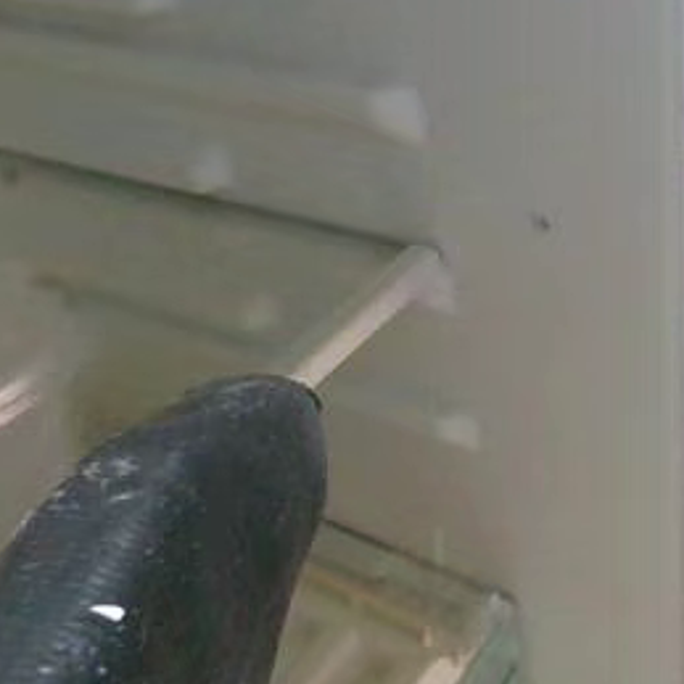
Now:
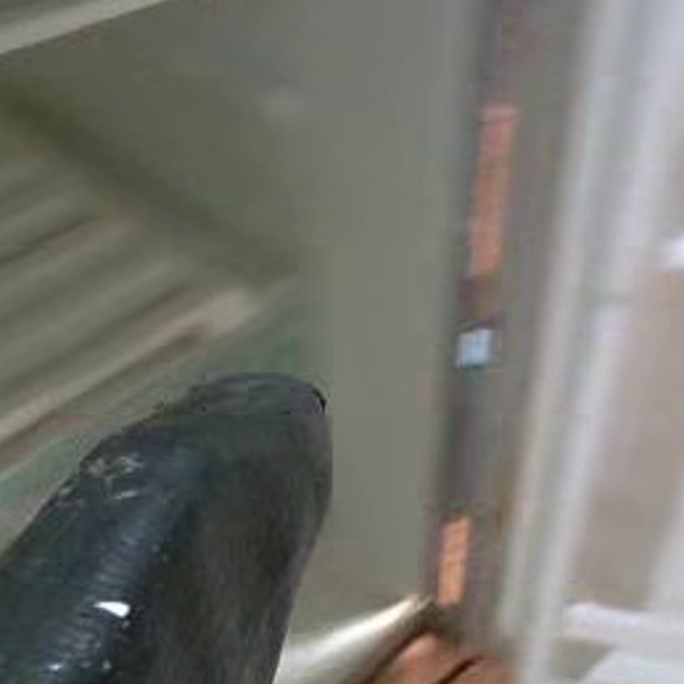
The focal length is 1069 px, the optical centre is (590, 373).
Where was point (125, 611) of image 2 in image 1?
on the gripper
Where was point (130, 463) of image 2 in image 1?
on the gripper
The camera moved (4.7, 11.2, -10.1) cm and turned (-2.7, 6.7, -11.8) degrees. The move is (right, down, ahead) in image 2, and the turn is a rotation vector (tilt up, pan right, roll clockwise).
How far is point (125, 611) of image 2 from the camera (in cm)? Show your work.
In image 1: it moves with the camera, so can't triangulate
Depth by eye: about 6.2 cm
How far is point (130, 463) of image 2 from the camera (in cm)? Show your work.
In image 1: it moves with the camera, so can't triangulate
Depth by eye: about 7.3 cm
